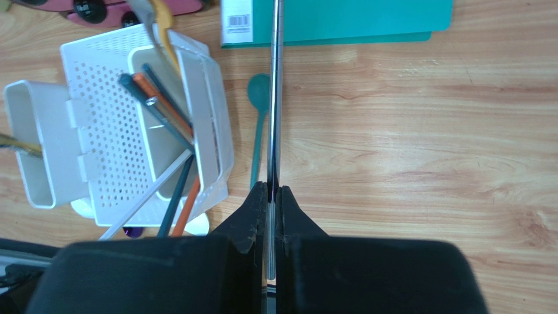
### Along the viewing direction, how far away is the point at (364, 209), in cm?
33.4 cm

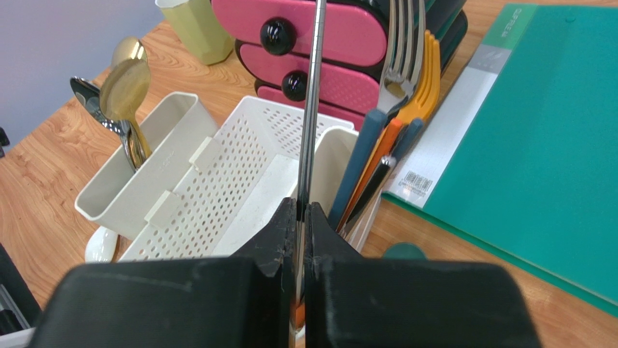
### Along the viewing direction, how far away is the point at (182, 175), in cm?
27.1 cm

